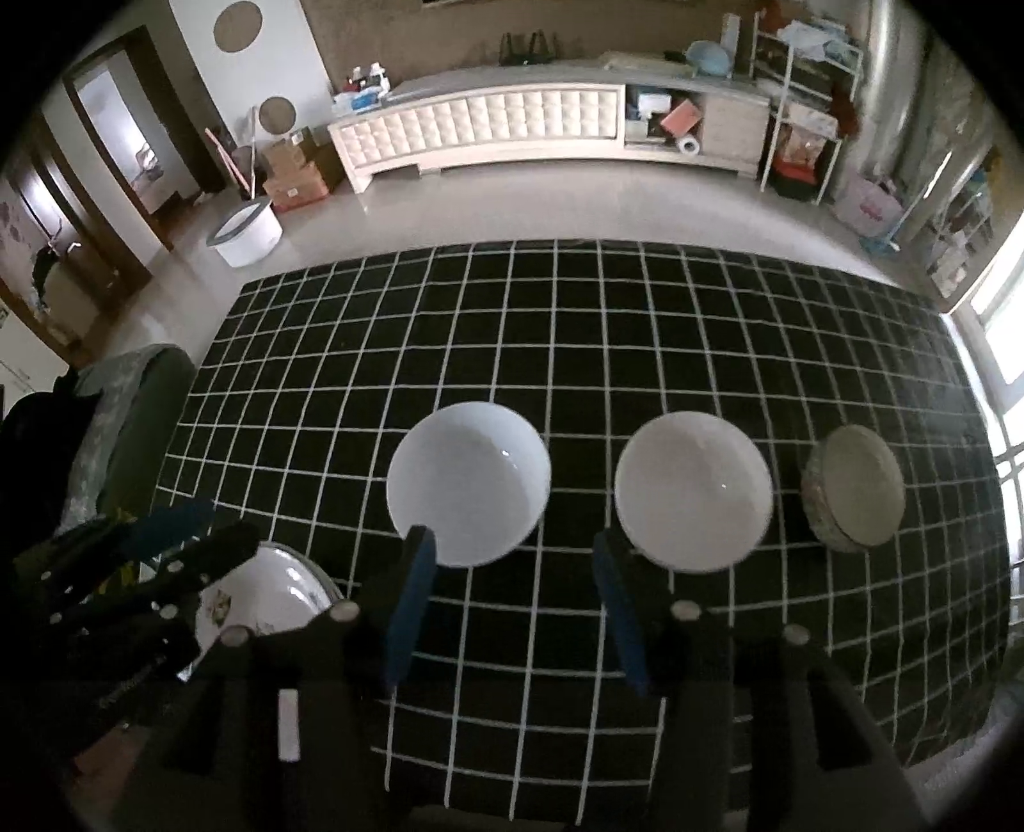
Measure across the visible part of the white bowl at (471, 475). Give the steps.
Physical span ≈ 10.9 cm
Opposite edges: (406, 434), (532, 528)
Apparent span = √((532 - 406)² + (528 - 434)²) = 157 px
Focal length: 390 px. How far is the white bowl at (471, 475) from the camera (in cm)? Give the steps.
Depth = focal length · physical span / apparent span = 390 · 10.9 / 157 = 27.1 cm
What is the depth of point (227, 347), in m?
0.408
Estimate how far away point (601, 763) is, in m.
0.184
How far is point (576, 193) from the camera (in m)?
1.085
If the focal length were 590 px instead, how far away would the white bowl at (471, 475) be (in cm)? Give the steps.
Depth = focal length · physical span / apparent span = 590 · 10.9 / 157 = 41.0 cm
